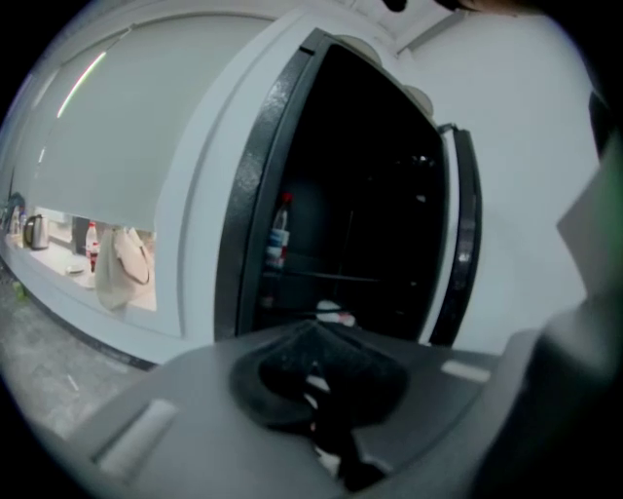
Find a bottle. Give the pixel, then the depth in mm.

x=278, y=231, 356 mm

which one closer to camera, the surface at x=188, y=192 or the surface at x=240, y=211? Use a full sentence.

Out of the surface at x=188, y=192 and the surface at x=240, y=211, closest to the camera is the surface at x=240, y=211.

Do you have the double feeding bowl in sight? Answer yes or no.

No

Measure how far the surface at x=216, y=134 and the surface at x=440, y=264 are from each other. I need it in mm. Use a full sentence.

Taking depth into account, the surface at x=216, y=134 and the surface at x=440, y=264 are 734 mm apart.

